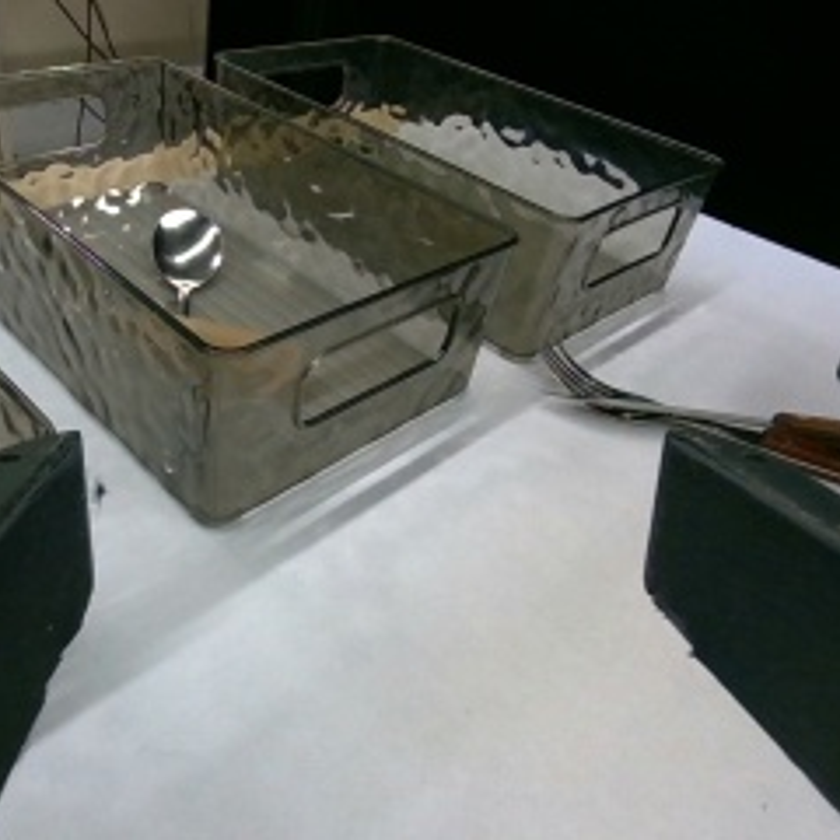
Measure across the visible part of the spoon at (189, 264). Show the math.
True span: about 5.5 cm
Opposite edges: (189, 208), (189, 313)
Apparent span = 313 - 208 = 105 px
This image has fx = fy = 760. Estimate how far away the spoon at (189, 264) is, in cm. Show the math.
Distance from the camera = focal length * true span / apparent span = 760 * 5.5 / 105 = 39.8 cm
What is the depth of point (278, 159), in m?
0.391
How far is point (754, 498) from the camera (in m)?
0.077
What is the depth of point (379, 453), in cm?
30.9
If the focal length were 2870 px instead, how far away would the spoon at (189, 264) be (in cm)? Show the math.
Distance from the camera = focal length * true span / apparent span = 2870 * 5.5 / 105 = 150.3 cm
